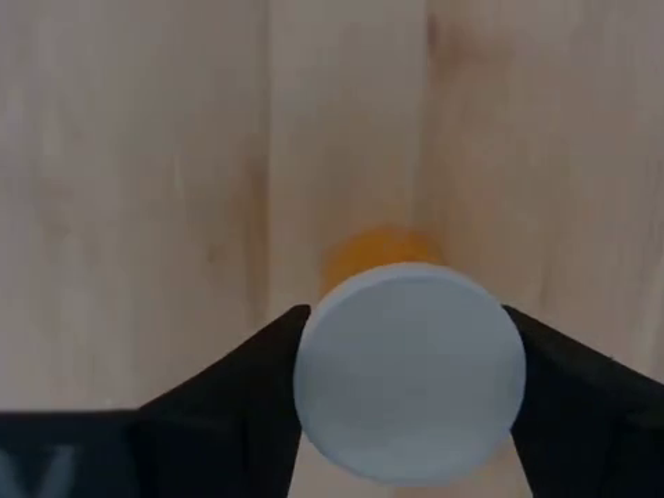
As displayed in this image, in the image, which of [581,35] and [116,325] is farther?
[116,325]

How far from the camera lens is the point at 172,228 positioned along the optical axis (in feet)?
0.477

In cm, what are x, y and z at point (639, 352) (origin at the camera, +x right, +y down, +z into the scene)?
(11.3, 3.8, 15.6)

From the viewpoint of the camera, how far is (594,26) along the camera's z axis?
0.431ft

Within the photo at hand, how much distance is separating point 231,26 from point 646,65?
0.128 metres

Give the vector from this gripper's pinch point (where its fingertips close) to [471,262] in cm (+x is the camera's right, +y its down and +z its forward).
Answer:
(2.9, -1.6, 4.0)

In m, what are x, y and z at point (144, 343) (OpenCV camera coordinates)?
(-0.063, 0.032, 0.154)

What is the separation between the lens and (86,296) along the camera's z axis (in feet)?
0.494

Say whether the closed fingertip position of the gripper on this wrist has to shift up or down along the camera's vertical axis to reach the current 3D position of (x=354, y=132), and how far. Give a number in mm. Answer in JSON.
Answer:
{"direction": "up", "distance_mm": 56}

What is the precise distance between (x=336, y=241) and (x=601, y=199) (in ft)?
0.293

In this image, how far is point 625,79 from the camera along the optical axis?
0.442ft

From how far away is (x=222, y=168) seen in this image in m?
0.141

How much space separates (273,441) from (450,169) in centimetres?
9.9

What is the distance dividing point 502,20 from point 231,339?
0.436 feet

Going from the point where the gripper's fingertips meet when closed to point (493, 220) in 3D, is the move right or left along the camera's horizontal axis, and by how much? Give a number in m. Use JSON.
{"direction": "right", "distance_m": 0.035}

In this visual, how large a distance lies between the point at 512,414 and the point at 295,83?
0.107m

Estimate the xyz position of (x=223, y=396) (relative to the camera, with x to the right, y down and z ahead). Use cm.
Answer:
(-1.5, 2.1, 6.4)

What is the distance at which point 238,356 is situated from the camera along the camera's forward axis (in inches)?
3.11

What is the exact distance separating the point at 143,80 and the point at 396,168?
0.080 metres

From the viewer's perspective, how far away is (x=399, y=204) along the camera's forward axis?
144 mm

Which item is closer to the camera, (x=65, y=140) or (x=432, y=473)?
(x=432, y=473)

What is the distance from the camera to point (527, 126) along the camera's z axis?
0.138m

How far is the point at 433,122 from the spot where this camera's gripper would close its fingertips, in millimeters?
68

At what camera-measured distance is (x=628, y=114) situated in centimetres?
13.7

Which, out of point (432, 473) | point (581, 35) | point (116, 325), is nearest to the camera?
point (432, 473)

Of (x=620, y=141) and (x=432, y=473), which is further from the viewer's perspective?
(x=620, y=141)

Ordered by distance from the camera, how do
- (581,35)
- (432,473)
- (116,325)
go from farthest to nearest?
(116,325) → (581,35) → (432,473)
